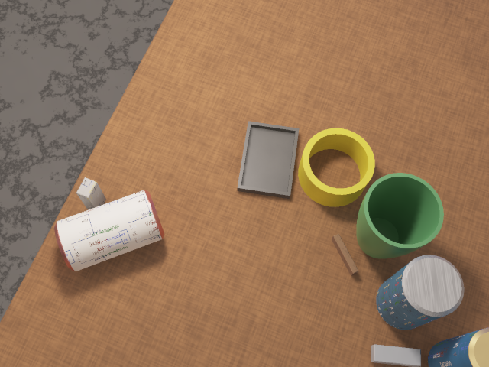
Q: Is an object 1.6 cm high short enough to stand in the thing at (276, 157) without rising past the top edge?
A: no
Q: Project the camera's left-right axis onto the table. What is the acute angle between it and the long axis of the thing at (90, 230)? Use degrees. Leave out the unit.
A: 22
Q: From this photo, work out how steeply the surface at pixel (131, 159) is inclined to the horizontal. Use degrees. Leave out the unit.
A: 0
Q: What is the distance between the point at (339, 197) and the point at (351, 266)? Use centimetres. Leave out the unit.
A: 8.8
